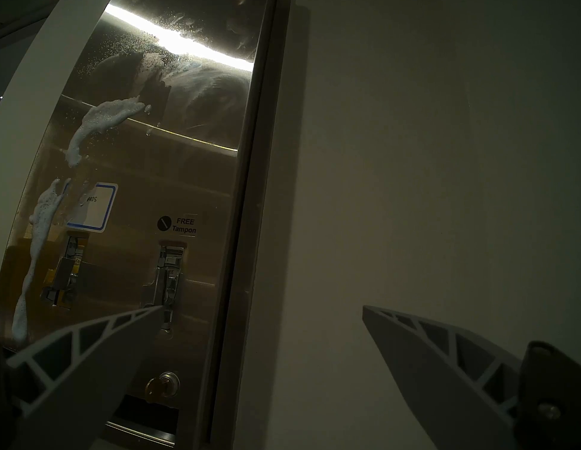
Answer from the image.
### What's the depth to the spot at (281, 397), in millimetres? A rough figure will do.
278mm

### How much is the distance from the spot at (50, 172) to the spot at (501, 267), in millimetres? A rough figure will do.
549mm

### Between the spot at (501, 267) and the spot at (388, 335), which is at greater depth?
the spot at (501, 267)

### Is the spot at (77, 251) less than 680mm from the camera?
yes

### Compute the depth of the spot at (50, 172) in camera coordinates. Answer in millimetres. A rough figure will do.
326mm

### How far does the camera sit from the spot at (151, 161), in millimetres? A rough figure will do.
311mm

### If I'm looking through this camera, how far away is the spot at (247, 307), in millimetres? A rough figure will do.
301mm

